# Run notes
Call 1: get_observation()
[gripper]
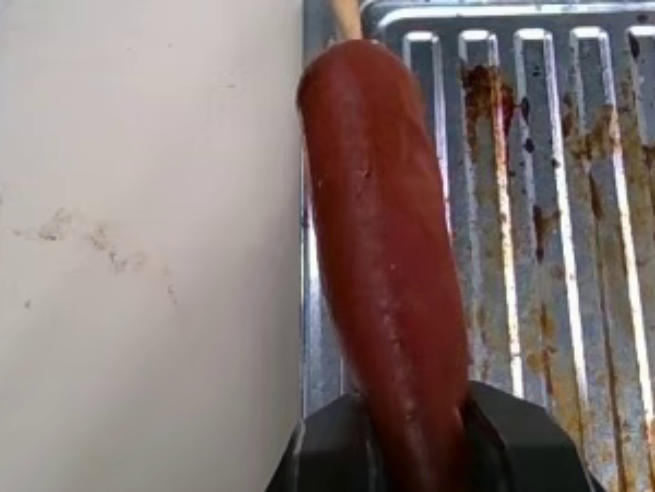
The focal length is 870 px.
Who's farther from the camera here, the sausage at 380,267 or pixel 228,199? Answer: pixel 228,199
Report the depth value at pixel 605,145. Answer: 0.189 metres
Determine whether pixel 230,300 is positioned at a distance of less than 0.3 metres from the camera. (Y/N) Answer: Y
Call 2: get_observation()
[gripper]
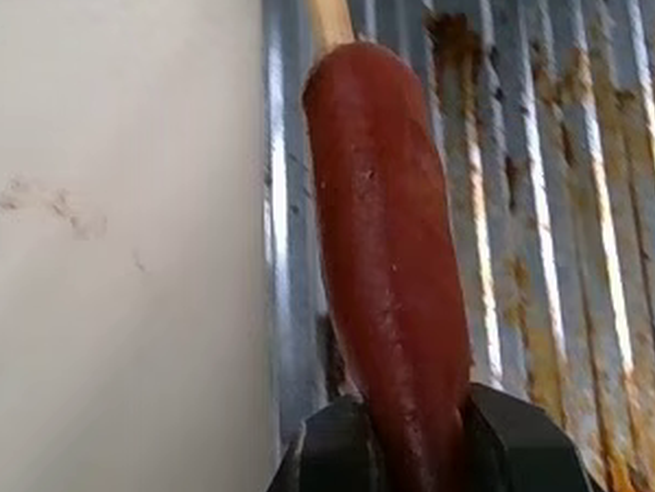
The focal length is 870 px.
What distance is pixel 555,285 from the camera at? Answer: 0.172 metres
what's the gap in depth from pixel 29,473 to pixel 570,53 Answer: 0.025 metres
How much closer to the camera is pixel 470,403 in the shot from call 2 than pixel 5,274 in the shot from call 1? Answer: 0.102 metres
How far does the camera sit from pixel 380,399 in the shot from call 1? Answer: 0.083 metres
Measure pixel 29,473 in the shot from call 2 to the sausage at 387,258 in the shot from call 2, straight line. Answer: 0.106 metres
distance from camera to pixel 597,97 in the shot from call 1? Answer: 0.194 metres
